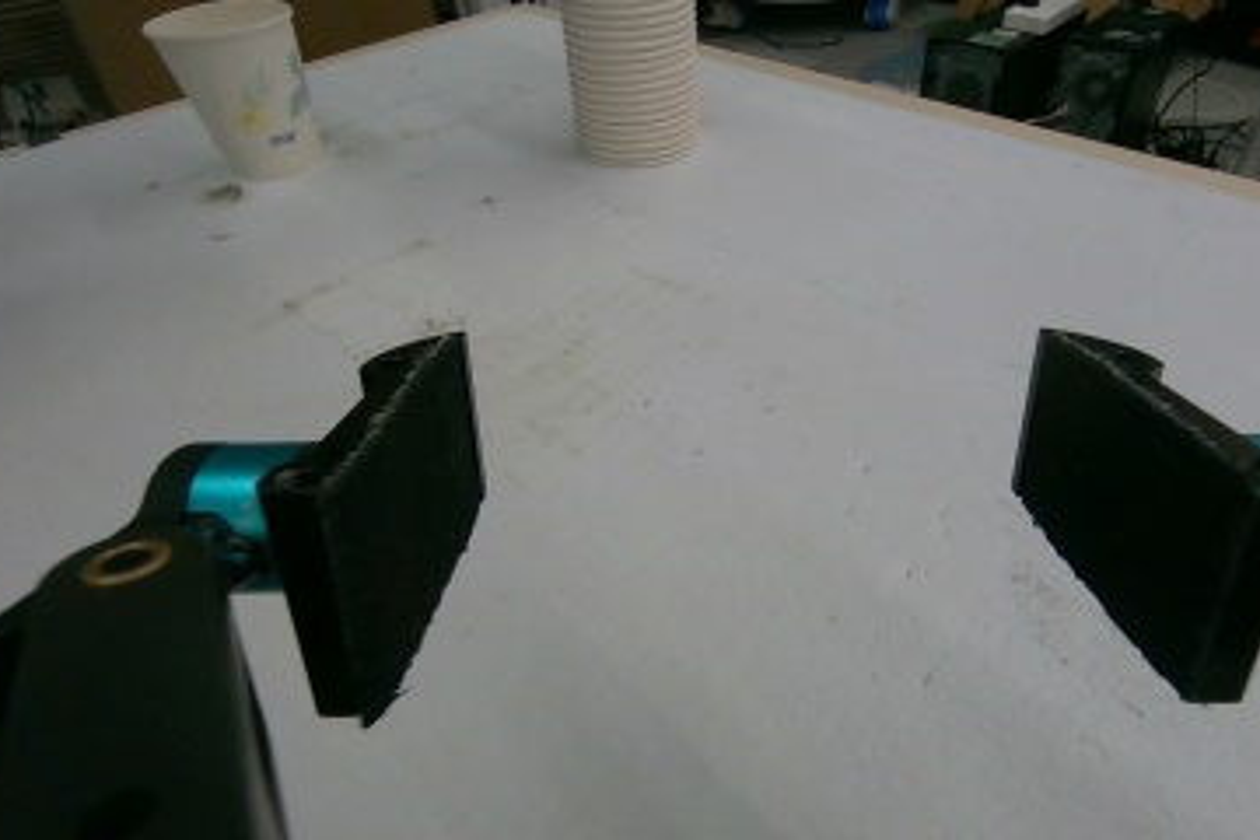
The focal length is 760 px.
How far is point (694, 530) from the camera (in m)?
0.235
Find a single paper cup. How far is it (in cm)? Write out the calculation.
Pixel: (236, 89)
Edge pixels: (189, 102), (305, 77)
Size in the image = sqrt((305 - 189)**2 + (102 - 77)**2) = 119 px
Actual size ~ 6.2 cm
Distance = focal length * actual size / size in the image = 760 * 6.2 / 119 = 39.6 cm
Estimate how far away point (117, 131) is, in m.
0.505
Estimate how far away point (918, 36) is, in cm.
275.9
